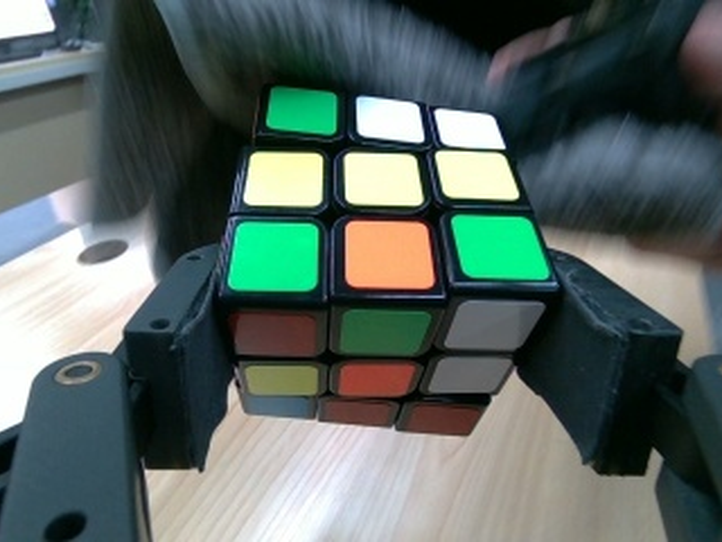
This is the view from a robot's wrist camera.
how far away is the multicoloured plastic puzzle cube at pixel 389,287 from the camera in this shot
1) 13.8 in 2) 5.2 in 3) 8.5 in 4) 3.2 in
4) 3.2 in

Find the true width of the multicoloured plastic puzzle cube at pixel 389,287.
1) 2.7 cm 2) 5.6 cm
2) 5.6 cm

